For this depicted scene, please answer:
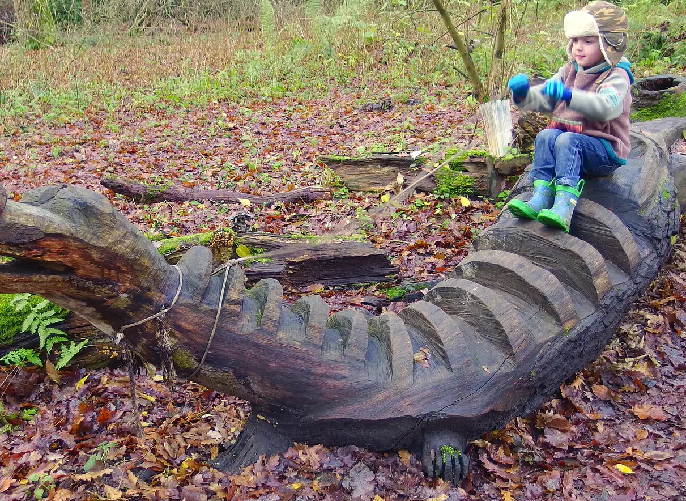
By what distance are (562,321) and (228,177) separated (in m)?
4.55

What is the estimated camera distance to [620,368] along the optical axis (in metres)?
3.64

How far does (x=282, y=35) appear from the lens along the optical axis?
13289mm

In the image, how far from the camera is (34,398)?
11.2ft

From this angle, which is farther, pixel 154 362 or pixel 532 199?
pixel 532 199

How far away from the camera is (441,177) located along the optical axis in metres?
5.85

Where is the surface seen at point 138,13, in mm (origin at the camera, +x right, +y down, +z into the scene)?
(-5584, -6470, 14501)

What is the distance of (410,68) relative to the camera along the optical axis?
11.3m

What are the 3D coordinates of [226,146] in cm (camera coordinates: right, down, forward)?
(-173, -154, 800)

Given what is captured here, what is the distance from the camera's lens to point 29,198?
2119mm

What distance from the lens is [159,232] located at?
502cm

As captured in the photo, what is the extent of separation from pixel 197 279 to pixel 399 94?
8.26 meters

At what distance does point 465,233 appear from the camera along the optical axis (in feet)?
17.0

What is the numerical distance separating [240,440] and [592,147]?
276cm

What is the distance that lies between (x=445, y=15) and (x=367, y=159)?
163cm

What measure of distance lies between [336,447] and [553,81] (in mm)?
2309

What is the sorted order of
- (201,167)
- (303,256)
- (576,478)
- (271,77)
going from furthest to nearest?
(271,77) > (201,167) > (303,256) > (576,478)

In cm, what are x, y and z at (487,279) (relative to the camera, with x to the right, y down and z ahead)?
(86, 17, 336)

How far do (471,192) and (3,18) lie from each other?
60.3 ft

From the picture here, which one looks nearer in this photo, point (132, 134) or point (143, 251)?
point (143, 251)

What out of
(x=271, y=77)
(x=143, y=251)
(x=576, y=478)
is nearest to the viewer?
(x=143, y=251)

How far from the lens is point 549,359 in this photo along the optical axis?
3.08 metres

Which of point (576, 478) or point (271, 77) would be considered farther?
point (271, 77)
